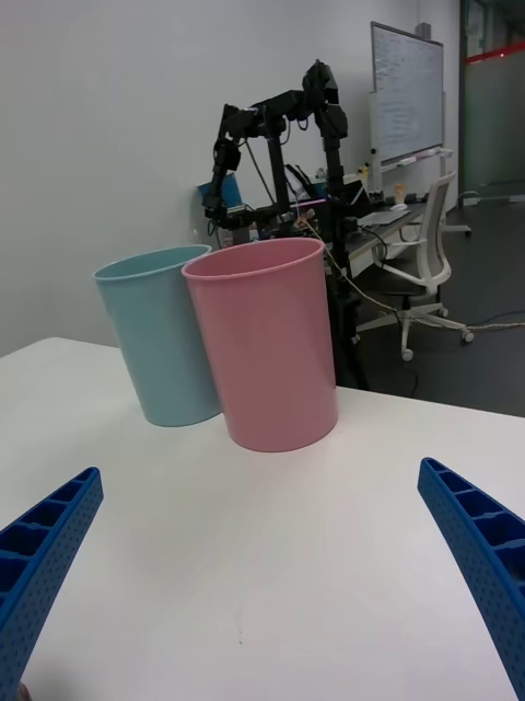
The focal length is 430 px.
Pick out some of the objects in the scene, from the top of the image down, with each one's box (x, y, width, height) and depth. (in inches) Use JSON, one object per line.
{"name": "whiteboard", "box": [372, 23, 72, 139], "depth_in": 134.0}
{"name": "white office chair", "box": [357, 172, 117, 189], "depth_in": 88.4}
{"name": "laptop", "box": [358, 209, 49, 18], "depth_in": 96.8}
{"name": "pink plastic bin", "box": [183, 238, 154, 213], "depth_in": 17.1}
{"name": "light blue plastic bin", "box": [94, 245, 127, 181], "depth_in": 20.6}

